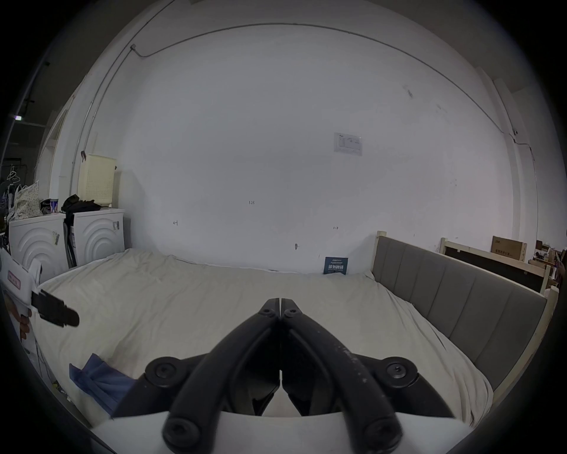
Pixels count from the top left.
Input: What is the Euclidean distance between pixel x=328, y=305 and pixel x=241, y=173? Report lengths in inches. No need to be exact. Return JSON.
Output: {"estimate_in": 39}
Input: From the camera, how far is pixel x=193, y=269? Report lengths in inches. No need to be exact. Return JSON.
Output: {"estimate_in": 38}
Input: Please tell me the depth of pixel x=155, y=216 as seen from the camera. Report lengths in inches. No need to be exact. Return JSON.
Output: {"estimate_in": 47}
Input: What is the Euclidean distance between pixel x=363, y=177 and pixel x=193, y=269? Report lengths in inches. No need to be exact. Return JSON.
Output: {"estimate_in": 53}
Input: Tell me the distance from the viewpoint to pixel x=241, y=173. Report lengths in inches. No need to be exact. Return JSON.
Output: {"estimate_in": 45}
Input: Distance from pixel x=155, y=216 to pixel x=196, y=160? Report lengths in inches. No need to be exact. Return JSON.
Output: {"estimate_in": 24}
